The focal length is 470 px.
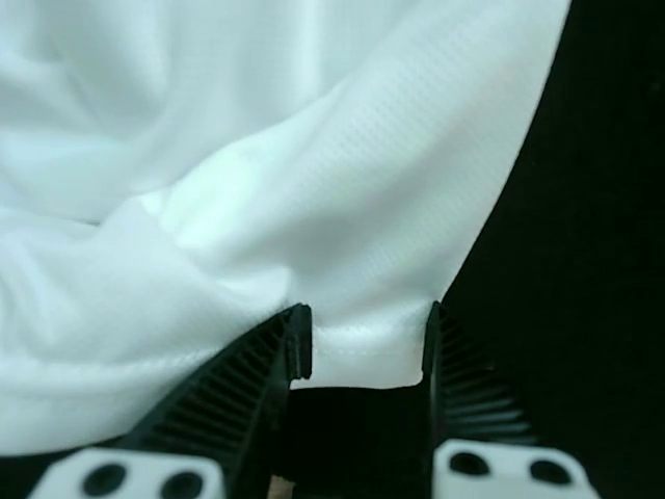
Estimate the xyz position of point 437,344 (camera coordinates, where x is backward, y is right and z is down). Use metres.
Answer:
(-0.107, 0.025, 0.023)

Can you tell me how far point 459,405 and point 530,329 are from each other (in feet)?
0.156

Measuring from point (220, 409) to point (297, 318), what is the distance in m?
0.035

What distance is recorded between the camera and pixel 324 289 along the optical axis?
12.7 centimetres

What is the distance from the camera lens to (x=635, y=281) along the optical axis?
0.121 metres

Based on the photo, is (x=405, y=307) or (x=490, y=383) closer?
(x=490, y=383)

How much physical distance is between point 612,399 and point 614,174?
0.067 m

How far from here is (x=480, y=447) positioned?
79 mm

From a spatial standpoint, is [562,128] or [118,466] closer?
[118,466]

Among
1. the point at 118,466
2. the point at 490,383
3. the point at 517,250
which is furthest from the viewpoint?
the point at 517,250

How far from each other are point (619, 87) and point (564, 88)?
0.039 feet

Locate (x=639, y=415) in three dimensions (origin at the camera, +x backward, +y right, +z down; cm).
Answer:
(-13.7, 9.0, 5.0)

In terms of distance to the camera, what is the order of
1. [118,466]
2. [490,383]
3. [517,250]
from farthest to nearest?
1. [517,250]
2. [490,383]
3. [118,466]

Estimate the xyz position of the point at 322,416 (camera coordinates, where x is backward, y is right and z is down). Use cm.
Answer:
(-14.5, -0.2, 5.3)

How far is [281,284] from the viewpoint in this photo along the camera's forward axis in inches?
5.04

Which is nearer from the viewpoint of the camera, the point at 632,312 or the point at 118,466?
the point at 118,466

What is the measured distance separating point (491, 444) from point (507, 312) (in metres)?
0.052

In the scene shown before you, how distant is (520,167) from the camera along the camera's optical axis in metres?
0.110

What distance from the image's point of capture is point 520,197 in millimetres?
113

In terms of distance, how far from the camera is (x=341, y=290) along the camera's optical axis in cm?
12.6

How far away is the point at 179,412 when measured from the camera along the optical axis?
0.297ft

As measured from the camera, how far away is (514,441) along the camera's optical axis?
0.270ft

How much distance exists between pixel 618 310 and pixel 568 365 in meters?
0.020
